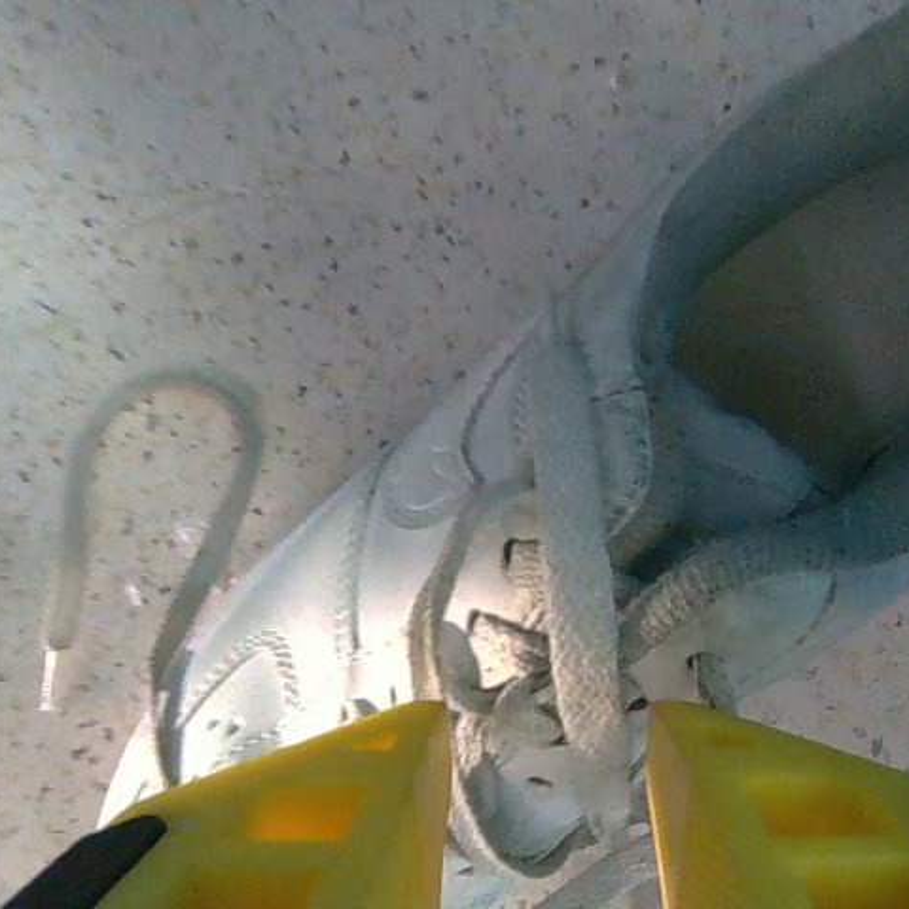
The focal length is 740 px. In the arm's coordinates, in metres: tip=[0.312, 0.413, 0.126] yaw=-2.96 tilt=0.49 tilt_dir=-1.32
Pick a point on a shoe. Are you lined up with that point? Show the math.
Shoe: pixel (868, 313)
Where the gripper would land: (548, 734)
Offset right in the image ≈ 0.083 m
Offset up in the image ≈ 0.076 m
Image right, in the arm's axes = (cos(yaw), sin(yaw)) = (cos(-2.96), sin(-2.96)) = (-0.984, -0.181)
Image up, in the arm's axes = (-sin(yaw), cos(yaw)) = (0.181, -0.984)
Move = offset right × image right + offset up × image up = 0.083 × (-0.984, -0.181) + 0.076 × (0.181, -0.984) = (-0.068, -0.090) m
New position = tip + move = (0.312, 0.413) + (-0.068, -0.090) = (0.244, 0.323) m
Distance to move = √((-0.068)² + (-0.090)²) = 0.113 m
Lined up (within 0.02 m)? 0.113 ≥ 0.02, so no
